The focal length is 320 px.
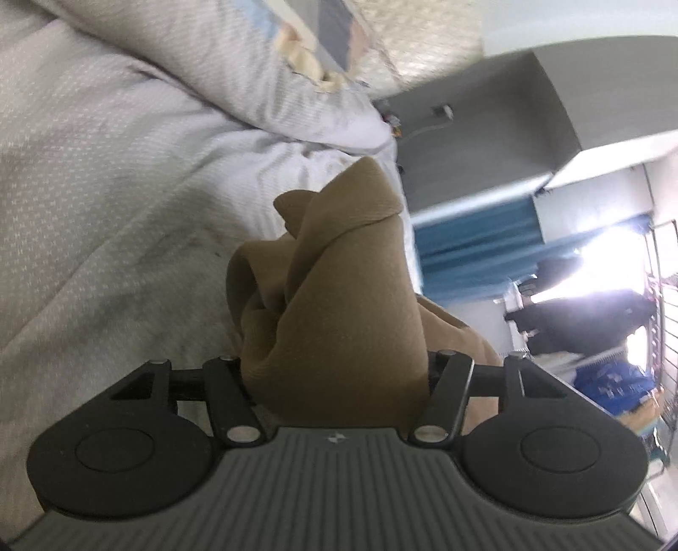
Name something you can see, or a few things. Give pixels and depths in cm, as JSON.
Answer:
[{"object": "pale grey bedsheet", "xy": [106, 191], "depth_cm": 17.9}, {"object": "brown garment", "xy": [339, 263], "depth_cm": 9.0}, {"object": "quilt", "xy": [254, 64], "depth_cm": 30.1}]

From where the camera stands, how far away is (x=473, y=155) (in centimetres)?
146.1

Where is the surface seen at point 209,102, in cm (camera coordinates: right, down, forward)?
(-14.8, -18.9, 30.6)

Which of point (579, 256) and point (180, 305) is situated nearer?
point (180, 305)

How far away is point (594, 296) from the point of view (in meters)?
1.227

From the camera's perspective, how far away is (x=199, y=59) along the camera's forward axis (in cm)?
23.6

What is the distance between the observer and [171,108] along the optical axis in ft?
0.816

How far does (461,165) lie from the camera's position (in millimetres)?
1494

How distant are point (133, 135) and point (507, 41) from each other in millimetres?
1464

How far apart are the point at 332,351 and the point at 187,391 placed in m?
0.048

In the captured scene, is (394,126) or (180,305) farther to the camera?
(394,126)

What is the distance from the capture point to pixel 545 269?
1804 millimetres

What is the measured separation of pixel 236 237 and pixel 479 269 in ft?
7.154

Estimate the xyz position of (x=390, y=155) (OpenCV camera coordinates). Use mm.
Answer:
(154, -342, 912)

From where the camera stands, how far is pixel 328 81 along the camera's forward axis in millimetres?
462

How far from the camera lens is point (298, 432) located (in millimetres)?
62

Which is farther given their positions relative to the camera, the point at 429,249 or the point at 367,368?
the point at 429,249

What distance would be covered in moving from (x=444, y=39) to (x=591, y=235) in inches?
74.22
